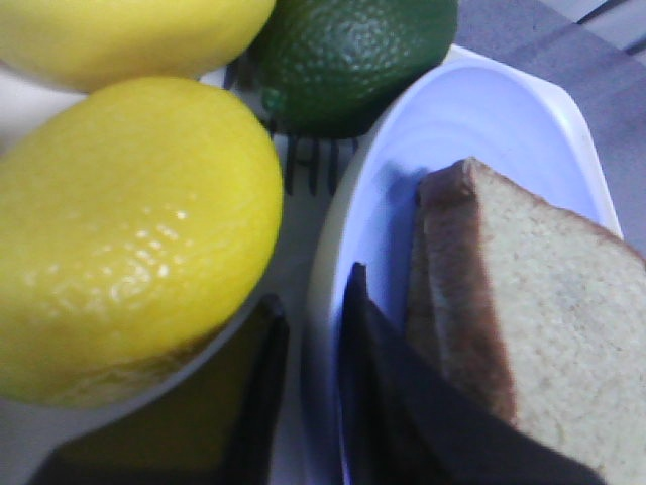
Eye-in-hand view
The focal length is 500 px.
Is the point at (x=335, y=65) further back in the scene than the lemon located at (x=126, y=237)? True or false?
true
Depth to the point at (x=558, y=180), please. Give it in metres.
0.222 m
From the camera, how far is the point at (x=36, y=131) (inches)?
3.9 in
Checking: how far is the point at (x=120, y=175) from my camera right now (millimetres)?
92 mm
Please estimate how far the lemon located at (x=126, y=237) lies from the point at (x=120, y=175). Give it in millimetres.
12 mm
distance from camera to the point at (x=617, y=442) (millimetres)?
159 mm
